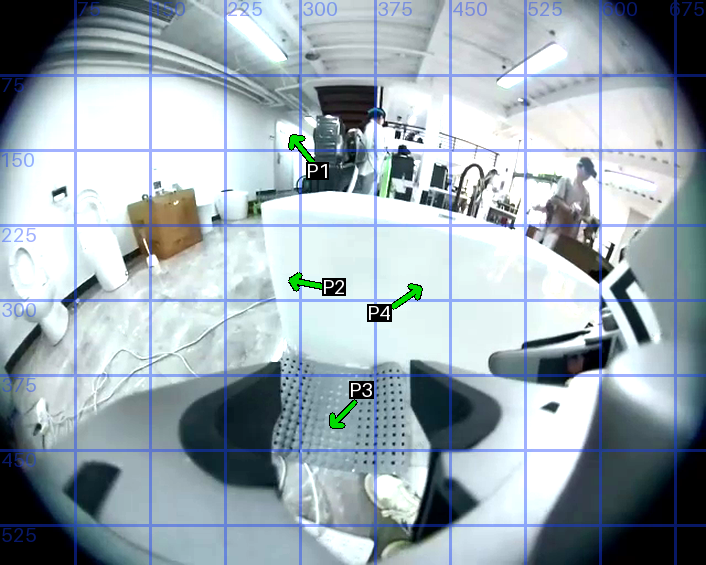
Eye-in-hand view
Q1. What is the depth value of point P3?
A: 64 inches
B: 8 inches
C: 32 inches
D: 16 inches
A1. D: 16 inches

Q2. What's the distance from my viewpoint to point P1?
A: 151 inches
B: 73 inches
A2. A: 151 inches

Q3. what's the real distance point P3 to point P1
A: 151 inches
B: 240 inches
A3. B: 240 inches

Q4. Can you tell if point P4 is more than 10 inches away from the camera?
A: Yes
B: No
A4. A: Yes

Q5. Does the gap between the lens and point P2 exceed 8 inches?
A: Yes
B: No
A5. A: Yes

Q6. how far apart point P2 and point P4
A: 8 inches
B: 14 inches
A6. B: 14 inches

